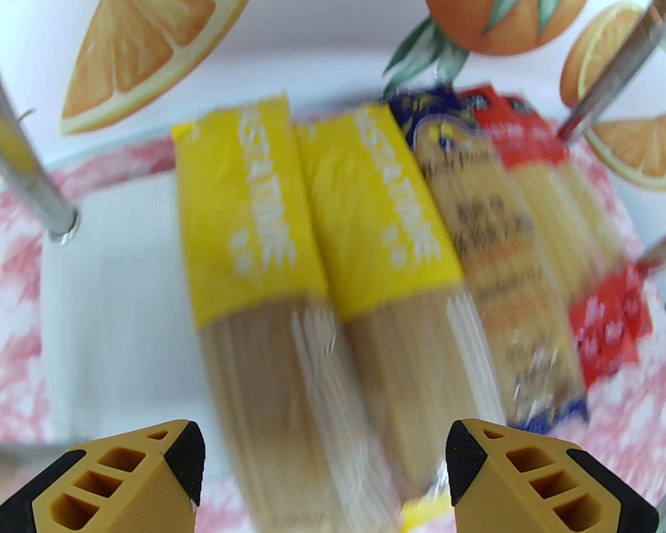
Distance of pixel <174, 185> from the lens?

21.9 cm, roughly.

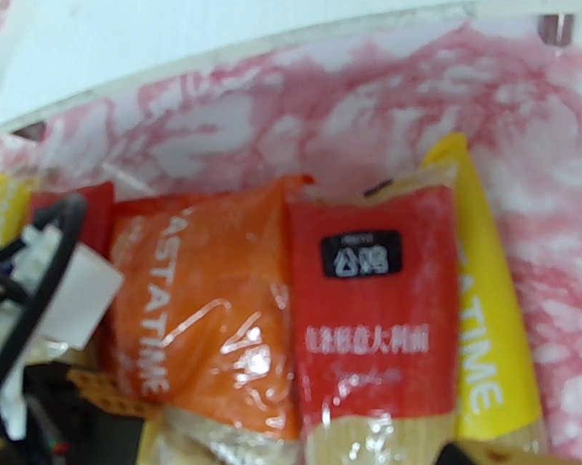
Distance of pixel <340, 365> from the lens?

21.3 cm, roughly.

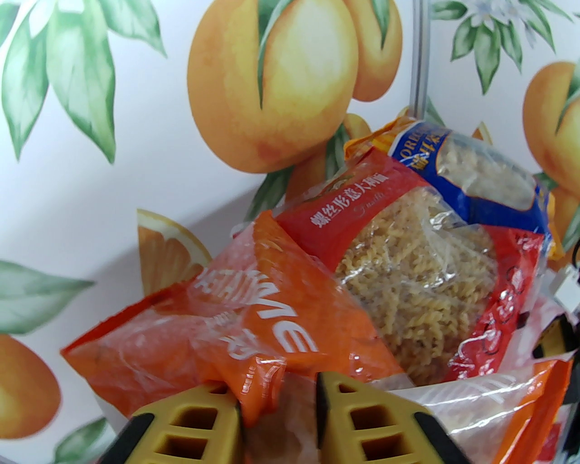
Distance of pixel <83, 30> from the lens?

17.4 cm, roughly.

